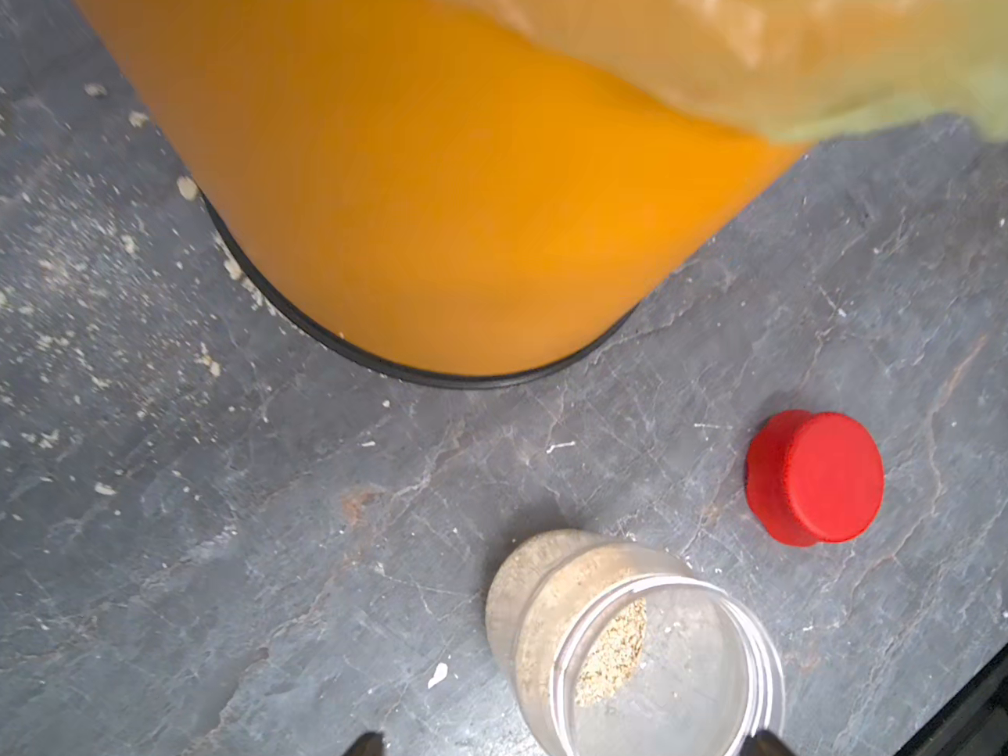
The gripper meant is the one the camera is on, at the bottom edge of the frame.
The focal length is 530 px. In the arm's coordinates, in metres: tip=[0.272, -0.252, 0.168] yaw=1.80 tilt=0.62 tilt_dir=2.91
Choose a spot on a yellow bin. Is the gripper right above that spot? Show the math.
Yellow bin: pixel (456, 195)
Spot straight below the gripper: (462, 594)
Error right in the image ≈ -0.020 m
Error up in the image ≈ 0.096 m
Image right, in the arm's axes = (cos(yaw), sin(yaw)) = (cos(1.80), sin(1.80)) = (-0.227, 0.974)
Image up, in the arm's axes = (-sin(yaw), cos(yaw)) = (-0.974, -0.227)
Move = error right · image right + error up · image up = -0.020 · (-0.227, 0.974) + 0.096 · (-0.974, -0.227) = (-0.089, -0.041) m
Goal = tip + move = (0.272, -0.252) + (-0.089, -0.041) = (0.183, -0.293) m
Length of the move = √((-0.089)² + (-0.041)²) = 0.098 m
Lined up (within 0.02 m)? 0.098 ≥ 0.02, so no
